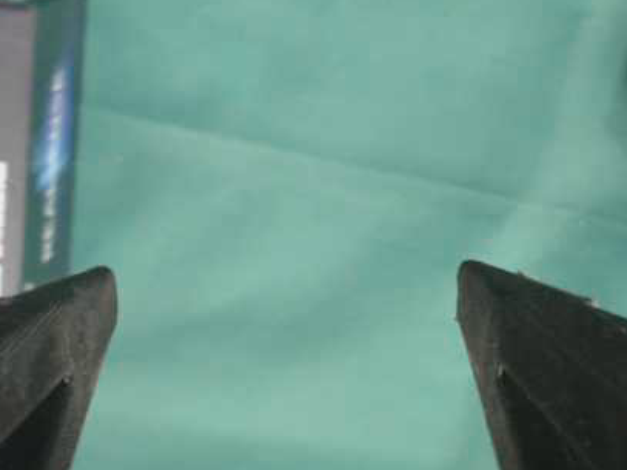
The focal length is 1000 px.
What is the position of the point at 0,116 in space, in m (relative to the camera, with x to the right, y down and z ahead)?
(-0.115, -0.044, 0.368)

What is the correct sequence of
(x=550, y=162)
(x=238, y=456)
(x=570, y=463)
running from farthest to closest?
(x=238, y=456) > (x=550, y=162) > (x=570, y=463)

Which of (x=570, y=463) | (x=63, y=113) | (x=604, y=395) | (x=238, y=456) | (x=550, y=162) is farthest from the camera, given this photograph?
(x=238, y=456)

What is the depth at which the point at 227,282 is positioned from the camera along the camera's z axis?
484mm

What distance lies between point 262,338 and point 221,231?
5.8 centimetres

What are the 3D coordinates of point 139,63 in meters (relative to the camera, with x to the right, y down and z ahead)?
(-0.078, -0.077, 0.450)

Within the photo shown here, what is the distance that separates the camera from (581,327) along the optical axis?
0.384 ft

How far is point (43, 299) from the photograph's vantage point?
12.9cm

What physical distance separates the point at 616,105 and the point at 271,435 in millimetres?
232

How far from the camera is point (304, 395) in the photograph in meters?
0.504

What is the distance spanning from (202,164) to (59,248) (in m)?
0.076

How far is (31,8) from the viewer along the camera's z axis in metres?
0.358

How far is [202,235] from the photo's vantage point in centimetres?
47.6

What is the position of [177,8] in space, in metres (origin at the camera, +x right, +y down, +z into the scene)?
(-0.060, -0.100, 0.443)

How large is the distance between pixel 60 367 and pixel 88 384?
14 millimetres

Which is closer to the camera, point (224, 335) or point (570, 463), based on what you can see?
point (570, 463)

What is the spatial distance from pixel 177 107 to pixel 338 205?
0.087 m

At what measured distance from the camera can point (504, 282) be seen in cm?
13.7

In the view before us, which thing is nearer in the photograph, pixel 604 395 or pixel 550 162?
pixel 604 395

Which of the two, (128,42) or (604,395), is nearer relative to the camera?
(604,395)

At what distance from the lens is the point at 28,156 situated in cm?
37.5

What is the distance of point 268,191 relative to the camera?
47.0 cm

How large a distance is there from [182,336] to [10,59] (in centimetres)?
17.9
